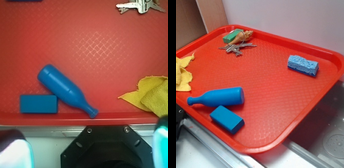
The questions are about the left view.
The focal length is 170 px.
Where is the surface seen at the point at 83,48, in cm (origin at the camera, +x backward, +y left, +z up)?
(-28.8, 0.1, 6.0)

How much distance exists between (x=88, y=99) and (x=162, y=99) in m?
0.120

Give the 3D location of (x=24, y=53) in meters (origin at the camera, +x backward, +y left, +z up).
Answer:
(-0.292, 0.102, 0.053)

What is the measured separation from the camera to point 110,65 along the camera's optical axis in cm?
28.5

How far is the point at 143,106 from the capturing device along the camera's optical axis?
276mm

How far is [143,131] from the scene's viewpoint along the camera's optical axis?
0.278 meters

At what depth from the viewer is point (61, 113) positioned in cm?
28.1

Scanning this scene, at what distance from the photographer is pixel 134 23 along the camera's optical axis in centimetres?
28.6

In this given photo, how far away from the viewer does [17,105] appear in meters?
0.289

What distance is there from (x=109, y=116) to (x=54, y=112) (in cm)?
8.9

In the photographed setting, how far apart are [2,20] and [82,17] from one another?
0.143 meters

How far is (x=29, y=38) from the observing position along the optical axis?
0.962ft

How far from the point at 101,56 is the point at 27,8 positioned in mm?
157

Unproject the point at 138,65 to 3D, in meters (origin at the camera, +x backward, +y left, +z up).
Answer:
(-0.283, -0.093, 0.031)

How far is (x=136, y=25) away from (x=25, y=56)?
0.201 meters

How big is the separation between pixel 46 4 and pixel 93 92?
0.176 meters

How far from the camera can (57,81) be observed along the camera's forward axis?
0.855 feet

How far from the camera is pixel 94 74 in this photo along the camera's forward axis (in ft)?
0.936
